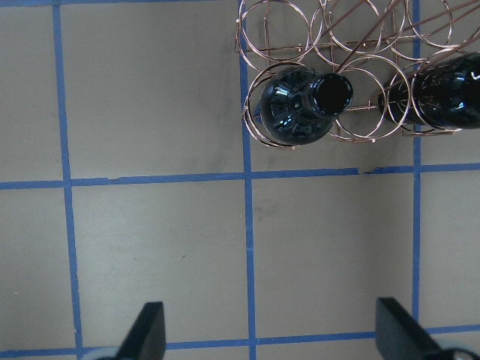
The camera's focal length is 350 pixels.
the basket at column 360, row 45 L/R of the jaws = right
forward fingertip travel left to the basket at column 360, row 45 = 325 mm
Camera frame vertical offset sign from the tool axis for the basket at column 360, row 45 = up
